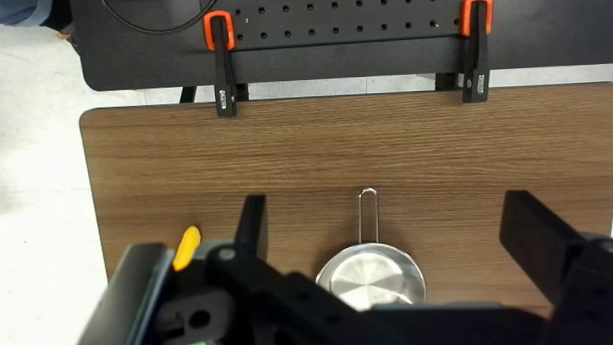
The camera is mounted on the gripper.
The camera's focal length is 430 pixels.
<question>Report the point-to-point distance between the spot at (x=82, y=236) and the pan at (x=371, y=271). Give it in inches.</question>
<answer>42.4</answer>
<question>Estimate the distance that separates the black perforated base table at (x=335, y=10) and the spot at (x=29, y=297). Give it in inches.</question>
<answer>55.4</answer>
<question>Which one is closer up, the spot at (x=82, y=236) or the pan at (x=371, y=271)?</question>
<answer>pan at (x=371, y=271)</answer>
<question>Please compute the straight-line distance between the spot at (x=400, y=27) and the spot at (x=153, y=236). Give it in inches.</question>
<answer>14.9</answer>
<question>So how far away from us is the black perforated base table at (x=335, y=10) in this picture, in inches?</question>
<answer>17.6</answer>
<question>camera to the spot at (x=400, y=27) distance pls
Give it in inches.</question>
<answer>17.6</answer>
